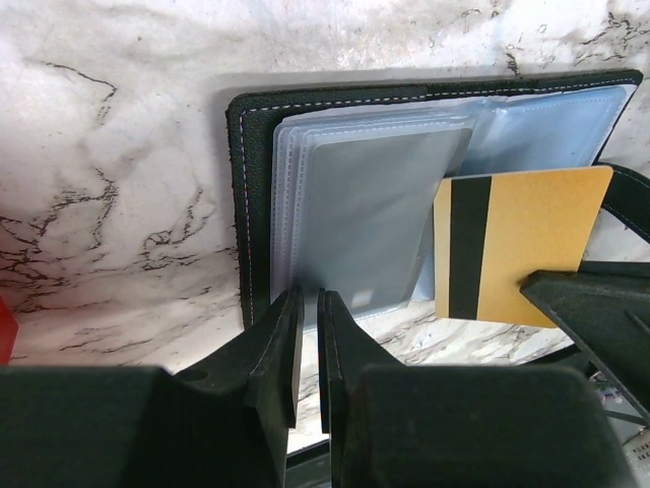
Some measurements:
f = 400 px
* **distance camera to point (x=54, y=211):** 10.9cm.
* **distance between point (x=574, y=77) and point (x=57, y=250):** 17.8cm.
* **3D distance between point (x=615, y=228) and point (x=54, y=211):** 27.5cm.
* **depth of point (x=57, y=250):** 11.7cm.
* **lens-to-point (x=615, y=228) distance:** 23.2cm.
* **distance point (x=198, y=120) to point (x=75, y=329):** 8.8cm.
* **depth of point (x=409, y=306):** 20.5cm.
* **relative depth point (x=574, y=77) wrt point (x=198, y=120):** 3.0cm.
